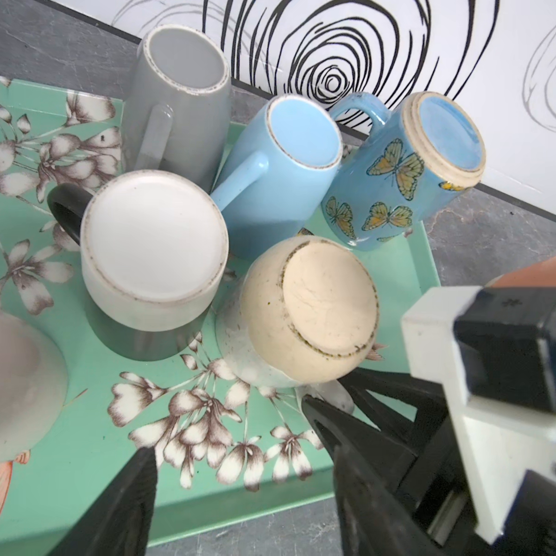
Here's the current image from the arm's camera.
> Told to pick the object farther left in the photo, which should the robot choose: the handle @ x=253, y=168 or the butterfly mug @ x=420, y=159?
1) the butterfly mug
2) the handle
2
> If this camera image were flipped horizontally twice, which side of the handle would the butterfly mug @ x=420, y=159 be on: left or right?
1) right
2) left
1
